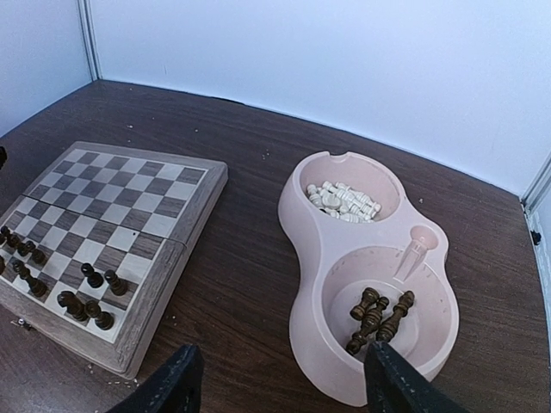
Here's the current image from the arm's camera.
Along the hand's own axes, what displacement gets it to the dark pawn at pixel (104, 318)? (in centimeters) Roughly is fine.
Left 15 cm, then down 9 cm, then forward 9 cm

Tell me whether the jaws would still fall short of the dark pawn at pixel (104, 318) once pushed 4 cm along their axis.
Yep

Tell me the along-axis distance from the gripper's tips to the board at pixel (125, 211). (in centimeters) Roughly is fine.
22 cm

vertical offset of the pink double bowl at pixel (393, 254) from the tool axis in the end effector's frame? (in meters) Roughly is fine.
Down 0.07 m

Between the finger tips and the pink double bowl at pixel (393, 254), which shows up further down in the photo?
The finger tips

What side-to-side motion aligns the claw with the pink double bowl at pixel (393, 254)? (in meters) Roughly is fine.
Right 0.11 m

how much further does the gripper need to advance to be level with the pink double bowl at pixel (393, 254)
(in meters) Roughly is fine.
0.16 m

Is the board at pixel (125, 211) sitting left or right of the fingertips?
Left

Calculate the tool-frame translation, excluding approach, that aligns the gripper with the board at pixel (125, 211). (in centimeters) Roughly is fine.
Left 18 cm, then down 4 cm

